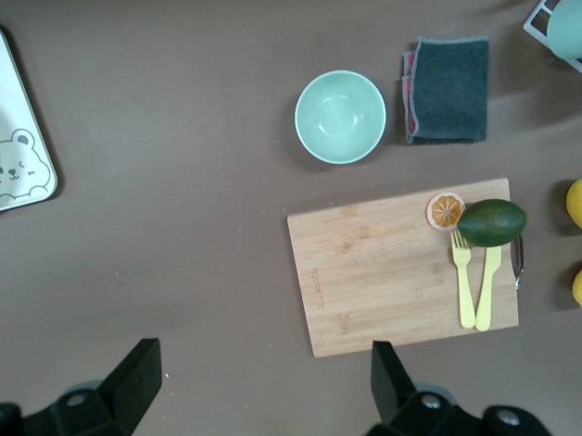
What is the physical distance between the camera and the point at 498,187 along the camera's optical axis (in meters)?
0.524

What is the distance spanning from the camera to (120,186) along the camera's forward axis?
560mm

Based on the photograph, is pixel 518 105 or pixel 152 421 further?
pixel 152 421

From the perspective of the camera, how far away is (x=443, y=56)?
490mm

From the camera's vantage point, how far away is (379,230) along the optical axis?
54.0cm

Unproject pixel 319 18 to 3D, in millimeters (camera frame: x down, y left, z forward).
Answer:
(-281, -40, 503)

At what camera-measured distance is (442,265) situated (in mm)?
546

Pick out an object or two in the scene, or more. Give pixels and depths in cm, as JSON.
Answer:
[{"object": "orange slice", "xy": [446, 211], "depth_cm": 52.6}, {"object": "avocado", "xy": [493, 223], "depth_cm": 47.3}]

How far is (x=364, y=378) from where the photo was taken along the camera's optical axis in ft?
1.976

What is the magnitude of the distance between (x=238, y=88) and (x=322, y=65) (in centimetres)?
12.5

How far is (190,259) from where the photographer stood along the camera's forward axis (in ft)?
1.893

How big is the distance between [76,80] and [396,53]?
47.1 cm

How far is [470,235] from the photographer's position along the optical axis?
49.2cm

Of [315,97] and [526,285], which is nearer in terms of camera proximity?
[315,97]

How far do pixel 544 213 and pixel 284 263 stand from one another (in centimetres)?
40.6

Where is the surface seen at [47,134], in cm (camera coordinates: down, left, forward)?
(-12.8, 37.4, 54.9)

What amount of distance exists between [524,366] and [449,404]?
621mm

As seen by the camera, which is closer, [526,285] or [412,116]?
[412,116]
